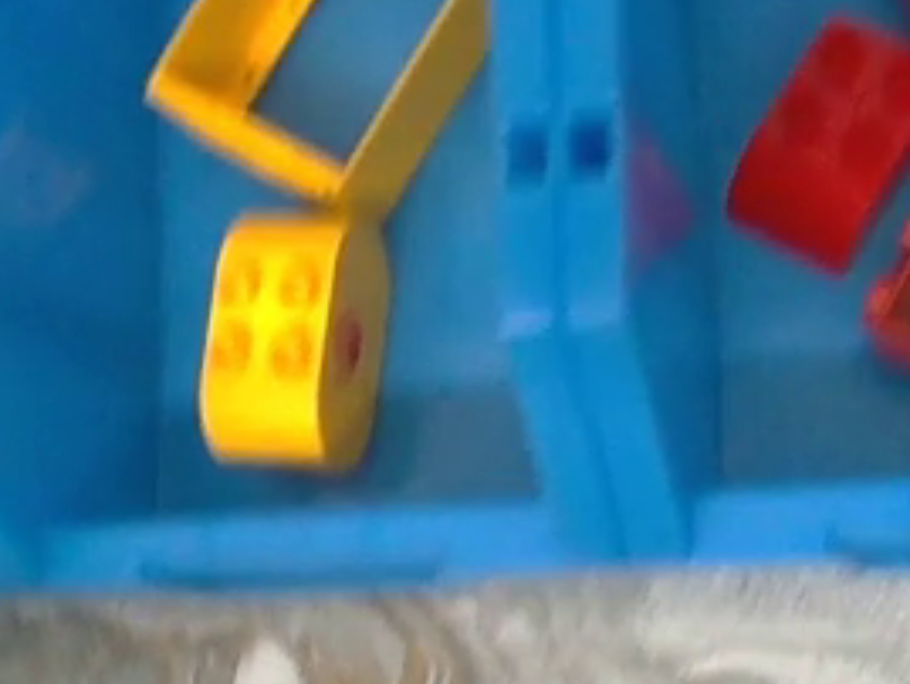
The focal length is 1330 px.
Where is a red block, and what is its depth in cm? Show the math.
Position in the image: (860, 106)
Edge pixels: (777, 103), (899, 176)
Apparent size = √((899 − 777)² + (176 − 103)²) = 142 px
Physical size ≈ 3.2 cm
Depth = focal length × physical size / apparent size = 1330 × 3.2 / 142 = 30.0 cm
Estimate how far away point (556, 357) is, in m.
0.22
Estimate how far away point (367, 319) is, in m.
0.33
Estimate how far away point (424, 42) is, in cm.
32.0
